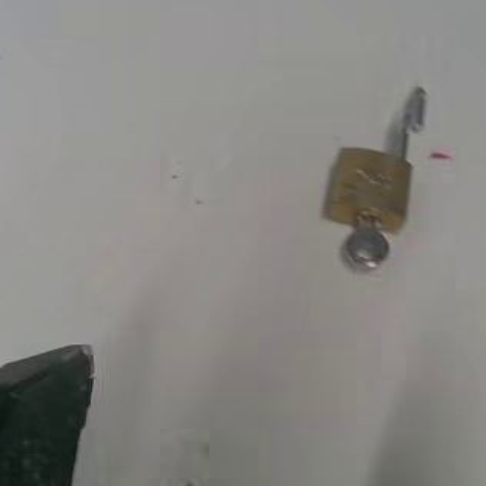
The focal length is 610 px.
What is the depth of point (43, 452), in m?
0.079
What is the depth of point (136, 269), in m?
0.175
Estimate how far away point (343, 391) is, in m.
0.159
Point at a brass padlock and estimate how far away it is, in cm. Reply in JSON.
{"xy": [369, 182], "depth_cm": 18.9}
